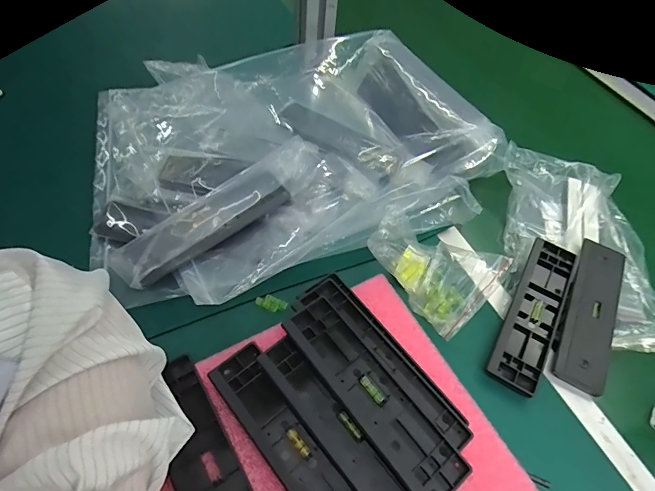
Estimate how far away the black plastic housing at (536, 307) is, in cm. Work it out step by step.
Edges: (560, 247), (508, 385)
Real size ~ 13.5 cm
Size in the image = sqrt((560 - 508)**2 + (385 - 247)**2) = 147 px
Focal length ~ 410 px
Depth = focal length * real size / size in the image = 410 * 13.5 / 147 = 37.7 cm
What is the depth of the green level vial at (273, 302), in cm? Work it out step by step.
Edges: (257, 297), (285, 309)
Real size ~ 2.7 cm
Size in the image = sqrt((285 - 257)**2 + (309 - 297)**2) = 30 px
Depth = focal length * real size / size in the image = 410 * 2.7 / 30 = 36.9 cm
